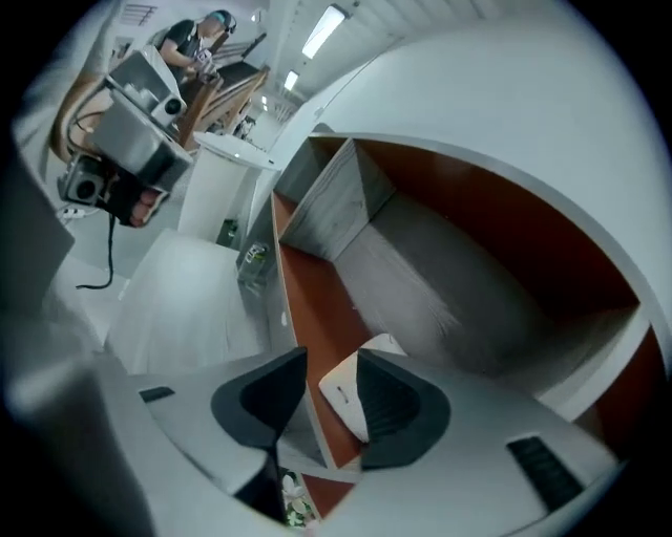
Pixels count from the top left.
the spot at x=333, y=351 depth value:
16.7 cm
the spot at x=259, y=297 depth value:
54.8 cm
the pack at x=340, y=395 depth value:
11.0 cm
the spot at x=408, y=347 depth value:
18.4 cm
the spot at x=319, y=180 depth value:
21.6 cm
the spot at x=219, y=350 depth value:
32.7 cm
